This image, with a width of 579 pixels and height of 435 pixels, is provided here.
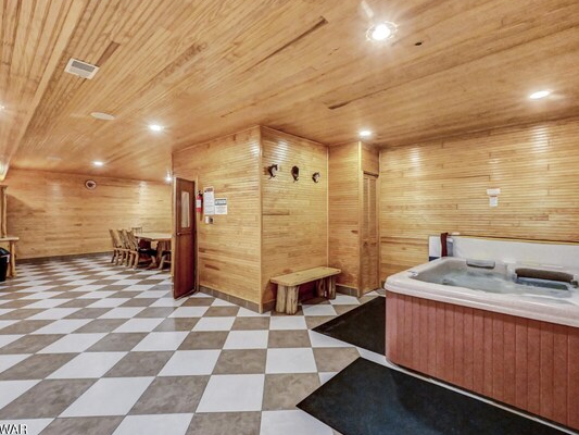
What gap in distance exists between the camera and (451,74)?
2199 mm

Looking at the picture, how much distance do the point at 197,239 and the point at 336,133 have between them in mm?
2716

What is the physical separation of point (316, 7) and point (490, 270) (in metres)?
3.44

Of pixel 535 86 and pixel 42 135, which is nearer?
pixel 535 86

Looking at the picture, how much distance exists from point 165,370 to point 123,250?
5667 millimetres

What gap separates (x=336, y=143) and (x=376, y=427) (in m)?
3.60

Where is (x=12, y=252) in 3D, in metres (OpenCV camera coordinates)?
(-5.63, 0.72, 5.75)

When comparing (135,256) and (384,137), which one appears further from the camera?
(135,256)

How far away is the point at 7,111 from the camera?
305 cm

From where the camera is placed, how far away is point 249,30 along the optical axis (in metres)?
1.71

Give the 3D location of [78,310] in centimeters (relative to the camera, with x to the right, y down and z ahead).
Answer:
(-273, 121, 365)

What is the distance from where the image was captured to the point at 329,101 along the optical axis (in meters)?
2.76

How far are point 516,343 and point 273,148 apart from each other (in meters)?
3.05

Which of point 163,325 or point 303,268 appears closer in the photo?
point 163,325

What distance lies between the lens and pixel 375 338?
281 cm

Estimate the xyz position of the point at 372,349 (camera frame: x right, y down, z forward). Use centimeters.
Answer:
(78, 125, 259)

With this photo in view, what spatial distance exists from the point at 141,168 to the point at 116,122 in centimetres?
368

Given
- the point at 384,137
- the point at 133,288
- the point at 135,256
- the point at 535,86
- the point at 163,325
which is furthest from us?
the point at 135,256

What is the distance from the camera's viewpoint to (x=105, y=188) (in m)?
8.22

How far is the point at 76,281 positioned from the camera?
5.27 m

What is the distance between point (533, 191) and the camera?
10.8 feet

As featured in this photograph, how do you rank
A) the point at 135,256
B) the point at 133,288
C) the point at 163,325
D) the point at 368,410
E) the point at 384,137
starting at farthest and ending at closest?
the point at 135,256, the point at 133,288, the point at 384,137, the point at 163,325, the point at 368,410

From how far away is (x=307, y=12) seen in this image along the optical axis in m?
1.55
